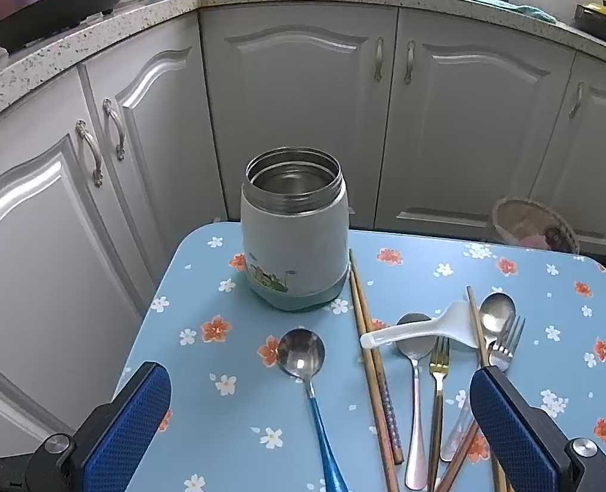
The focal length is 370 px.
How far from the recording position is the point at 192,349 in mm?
327

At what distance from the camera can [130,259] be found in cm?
60.9

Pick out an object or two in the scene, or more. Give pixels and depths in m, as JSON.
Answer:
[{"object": "pink-handled spoon", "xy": [417, 400], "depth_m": 0.280}, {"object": "blue spoon", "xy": [316, 406], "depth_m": 0.282}, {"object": "steel fork", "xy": [503, 346], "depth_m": 0.303}, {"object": "white spoon", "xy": [420, 332], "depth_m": 0.303}, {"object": "blue floral table", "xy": [265, 454], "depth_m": 0.255}, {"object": "jar", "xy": [293, 230], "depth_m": 0.293}]

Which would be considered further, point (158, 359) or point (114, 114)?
point (114, 114)

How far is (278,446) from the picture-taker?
260 mm

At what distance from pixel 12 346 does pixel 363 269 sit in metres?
0.426

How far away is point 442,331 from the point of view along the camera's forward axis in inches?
12.25

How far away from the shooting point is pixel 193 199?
0.888m

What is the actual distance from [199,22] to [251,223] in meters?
0.699

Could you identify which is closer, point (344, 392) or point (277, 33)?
point (344, 392)

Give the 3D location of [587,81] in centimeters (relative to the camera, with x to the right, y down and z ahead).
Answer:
(71.5, -44.0, 65.9)

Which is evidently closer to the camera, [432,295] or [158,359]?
[158,359]

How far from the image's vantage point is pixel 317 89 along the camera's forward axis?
0.835 meters

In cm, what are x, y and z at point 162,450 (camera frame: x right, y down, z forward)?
(-11.8, 16.6, 25.3)

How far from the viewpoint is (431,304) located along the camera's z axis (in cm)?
36.0

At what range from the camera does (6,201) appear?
0.313 m

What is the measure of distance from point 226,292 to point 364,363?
16.0cm

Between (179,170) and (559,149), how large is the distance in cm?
98.8
